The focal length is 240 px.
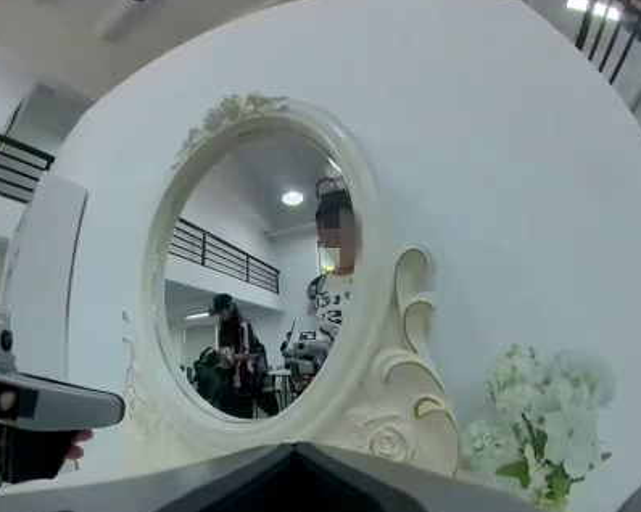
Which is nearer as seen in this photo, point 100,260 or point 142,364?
point 142,364

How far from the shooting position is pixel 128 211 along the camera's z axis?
643 mm

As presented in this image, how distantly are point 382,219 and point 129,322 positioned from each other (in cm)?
54.3

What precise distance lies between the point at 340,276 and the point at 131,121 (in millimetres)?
1256

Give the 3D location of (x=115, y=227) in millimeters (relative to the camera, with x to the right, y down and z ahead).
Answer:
(-663, -130, 658)

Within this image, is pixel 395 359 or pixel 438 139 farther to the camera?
pixel 438 139

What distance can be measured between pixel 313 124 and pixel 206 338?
0.428 m

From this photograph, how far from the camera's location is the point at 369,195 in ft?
1.088

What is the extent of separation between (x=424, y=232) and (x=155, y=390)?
536mm

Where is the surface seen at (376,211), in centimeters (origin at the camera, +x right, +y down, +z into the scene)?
(7.1, -5.8, 32.1)

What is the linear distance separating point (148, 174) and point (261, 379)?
0.697m

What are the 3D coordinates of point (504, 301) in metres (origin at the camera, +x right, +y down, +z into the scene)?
(0.230, 0.045, 0.267)

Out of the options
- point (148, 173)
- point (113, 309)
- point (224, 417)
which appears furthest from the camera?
point (148, 173)

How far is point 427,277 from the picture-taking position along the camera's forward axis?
0.925 feet

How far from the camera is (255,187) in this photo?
0.481 meters

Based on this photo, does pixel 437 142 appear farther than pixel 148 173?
No

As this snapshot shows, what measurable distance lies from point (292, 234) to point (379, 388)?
0.277 meters

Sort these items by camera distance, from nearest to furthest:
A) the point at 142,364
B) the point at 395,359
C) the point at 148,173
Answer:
the point at 395,359
the point at 142,364
the point at 148,173

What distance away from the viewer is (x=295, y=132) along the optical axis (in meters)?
0.447

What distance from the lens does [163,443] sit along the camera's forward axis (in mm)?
324

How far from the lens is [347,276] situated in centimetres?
33.5

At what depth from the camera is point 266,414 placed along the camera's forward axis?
1.015ft

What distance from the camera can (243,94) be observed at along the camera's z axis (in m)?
0.491
